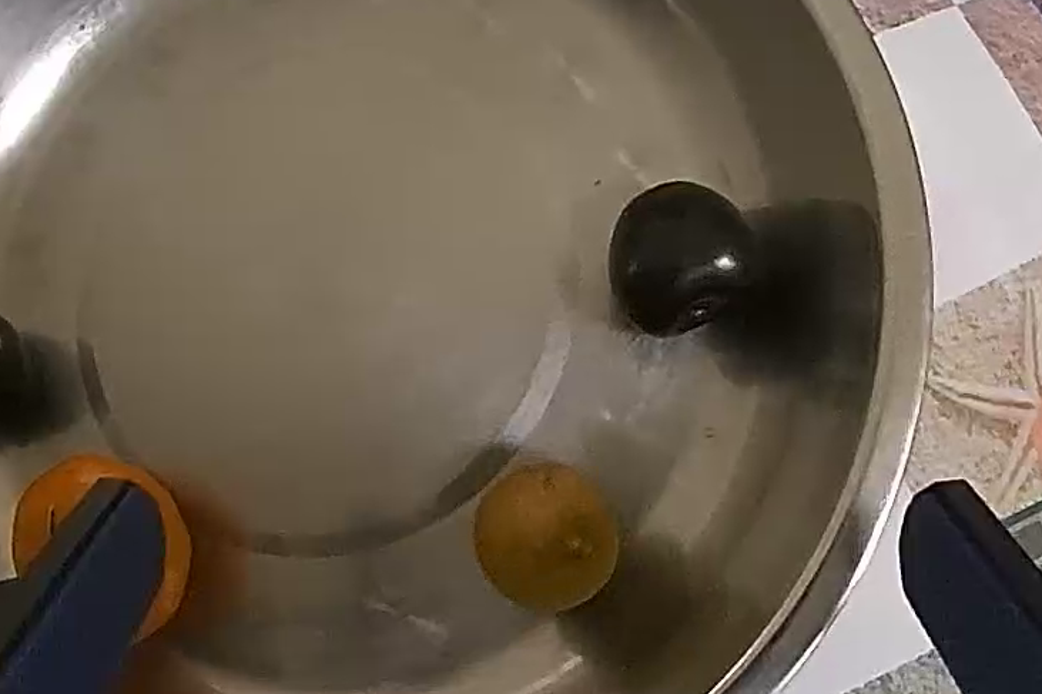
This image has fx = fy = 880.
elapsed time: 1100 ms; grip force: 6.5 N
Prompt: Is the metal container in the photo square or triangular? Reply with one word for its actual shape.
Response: Round

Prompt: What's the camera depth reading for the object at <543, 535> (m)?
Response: 0.137

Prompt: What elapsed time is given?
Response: 1100 ms

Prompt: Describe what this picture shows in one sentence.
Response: A gripper's two dark fingers reach over a shiny round metal bowl holding a few rounded, fruit-like objects, with a patterned surface visible beside it.

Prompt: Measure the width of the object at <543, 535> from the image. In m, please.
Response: 0.025

